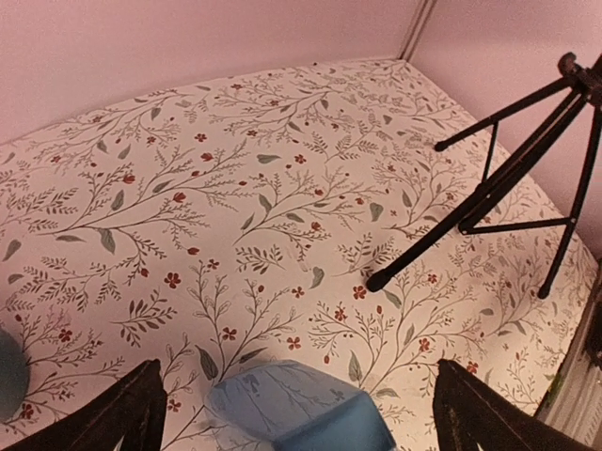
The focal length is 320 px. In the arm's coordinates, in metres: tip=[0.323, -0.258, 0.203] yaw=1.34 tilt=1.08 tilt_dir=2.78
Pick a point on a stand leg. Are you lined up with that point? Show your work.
Stand leg: at (550, 86)
Where the gripper would land, going straight down: (249, 406)
Offset right in the picture ~ 0.272 m
Offset up in the picture ~ 0.252 m
Picture right, in the arm's axes = (cos(yaw), sin(yaw)) = (cos(1.34), sin(1.34)) = (0.229, 0.973)
Picture up, in the arm's axes = (-sin(yaw), cos(yaw)) = (-0.973, 0.229)
Move = offset right * picture right + offset up * picture up = 0.272 * (0.229, 0.973) + 0.252 * (-0.973, 0.229) = (-0.183, 0.322) m
Goal = tip + move = (0.323, -0.258) + (-0.183, 0.322) = (0.140, 0.064) m
Length of the move = sqrt((-0.183)**2 + 0.322**2) = 0.370 m
Lined up (within 0.02 m)? 0.370 >= 0.02, so no
